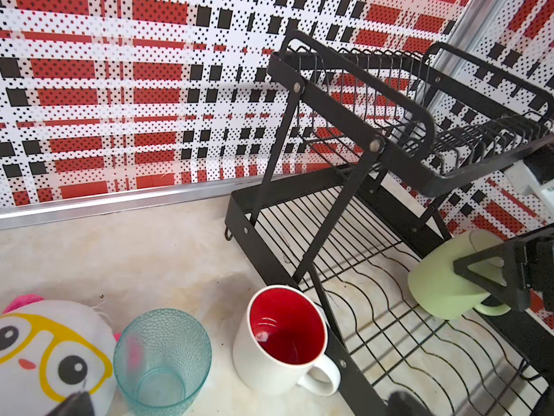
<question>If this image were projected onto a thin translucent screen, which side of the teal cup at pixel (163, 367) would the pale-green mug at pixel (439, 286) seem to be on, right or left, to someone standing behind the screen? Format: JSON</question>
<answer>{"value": "left"}</answer>
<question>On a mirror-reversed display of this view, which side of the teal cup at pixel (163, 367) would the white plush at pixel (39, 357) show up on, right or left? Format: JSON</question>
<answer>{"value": "right"}</answer>
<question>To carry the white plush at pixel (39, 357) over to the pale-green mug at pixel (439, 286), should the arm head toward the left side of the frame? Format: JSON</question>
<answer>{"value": "no"}</answer>
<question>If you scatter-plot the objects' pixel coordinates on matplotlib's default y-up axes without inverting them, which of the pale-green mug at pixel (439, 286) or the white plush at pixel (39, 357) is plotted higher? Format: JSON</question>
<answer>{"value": "the white plush"}</answer>
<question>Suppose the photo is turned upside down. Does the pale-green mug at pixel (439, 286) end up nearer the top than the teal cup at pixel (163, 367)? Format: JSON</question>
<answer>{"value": "no"}</answer>
